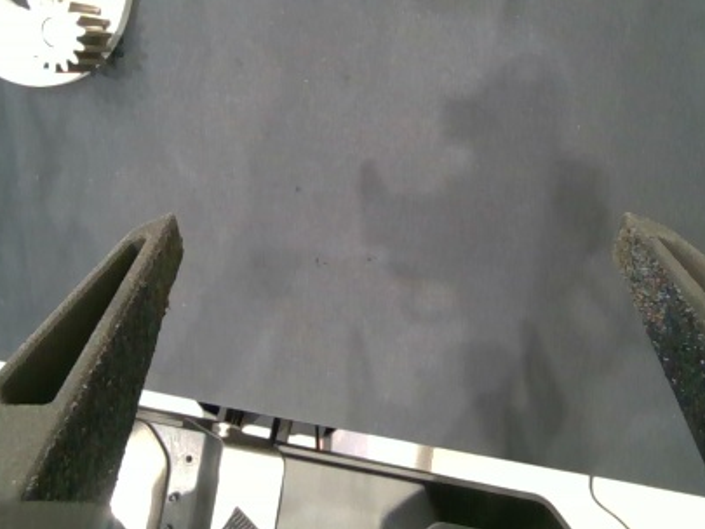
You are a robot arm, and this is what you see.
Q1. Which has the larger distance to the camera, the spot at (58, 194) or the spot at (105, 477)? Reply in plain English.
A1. Ranking the spot at (58, 194) and the spot at (105, 477) by depth, the farther comes out as the spot at (58, 194).

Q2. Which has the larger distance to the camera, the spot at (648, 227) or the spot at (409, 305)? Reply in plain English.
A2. Ranking the spot at (648, 227) and the spot at (409, 305) by depth, the farther comes out as the spot at (409, 305).

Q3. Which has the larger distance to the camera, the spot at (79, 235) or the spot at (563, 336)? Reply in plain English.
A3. Ranking the spot at (79, 235) and the spot at (563, 336) by depth, the farther comes out as the spot at (79, 235).

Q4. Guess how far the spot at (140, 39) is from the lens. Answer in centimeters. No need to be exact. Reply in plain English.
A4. The spot at (140, 39) appears at a camera distance of 32 centimeters.

